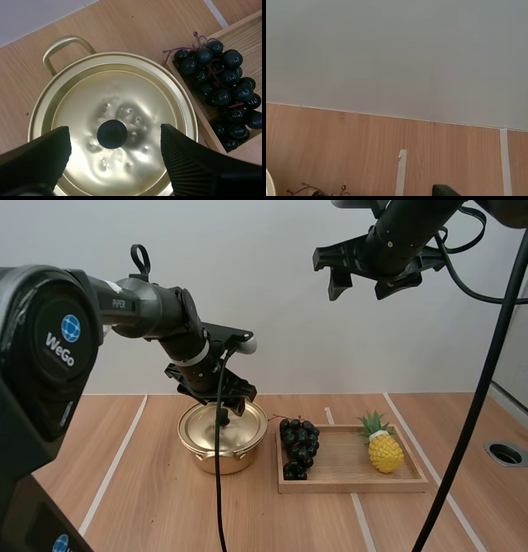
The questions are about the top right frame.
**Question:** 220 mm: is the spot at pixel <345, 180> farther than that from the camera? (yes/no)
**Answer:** Yes.

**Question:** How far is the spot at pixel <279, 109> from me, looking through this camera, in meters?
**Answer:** About 0.519 m from the camera.

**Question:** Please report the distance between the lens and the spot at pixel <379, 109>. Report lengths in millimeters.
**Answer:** About 502 mm from the camera.

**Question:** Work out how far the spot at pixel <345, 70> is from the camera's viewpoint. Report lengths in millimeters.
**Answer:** That's 414 mm.

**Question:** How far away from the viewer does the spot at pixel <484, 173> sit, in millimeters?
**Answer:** Close to 465 mm.

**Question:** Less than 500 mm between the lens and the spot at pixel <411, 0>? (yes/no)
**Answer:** Yes.

